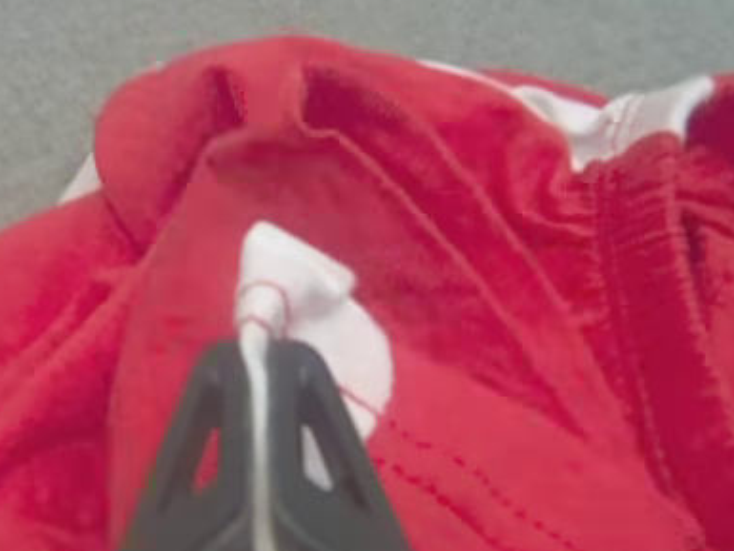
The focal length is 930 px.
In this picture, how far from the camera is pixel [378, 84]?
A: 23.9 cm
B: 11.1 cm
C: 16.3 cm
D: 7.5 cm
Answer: C
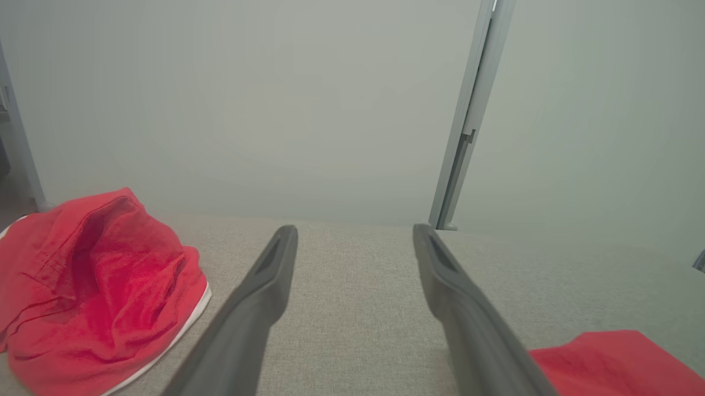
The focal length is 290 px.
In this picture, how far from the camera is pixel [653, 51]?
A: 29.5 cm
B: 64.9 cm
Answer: B
